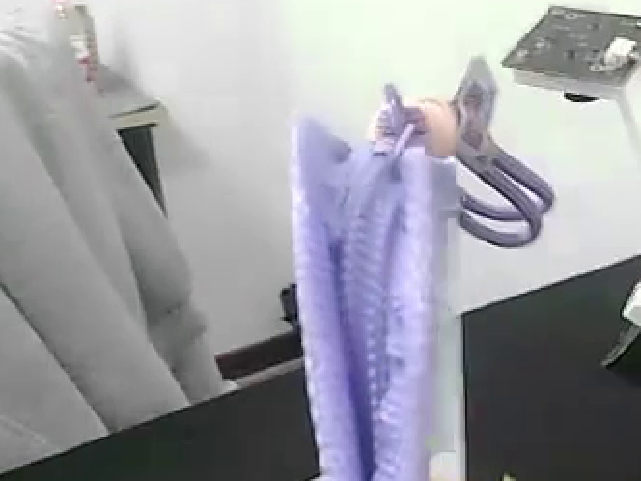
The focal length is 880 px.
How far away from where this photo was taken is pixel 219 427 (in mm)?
572

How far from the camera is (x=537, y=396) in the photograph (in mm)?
560

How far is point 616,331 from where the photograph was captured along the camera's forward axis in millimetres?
620

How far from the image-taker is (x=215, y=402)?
60.0 cm

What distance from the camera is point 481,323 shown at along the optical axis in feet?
2.160

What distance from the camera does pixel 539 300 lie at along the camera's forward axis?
2.230ft

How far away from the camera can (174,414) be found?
593mm

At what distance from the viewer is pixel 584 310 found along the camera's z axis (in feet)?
2.153

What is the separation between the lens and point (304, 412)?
1.891 feet
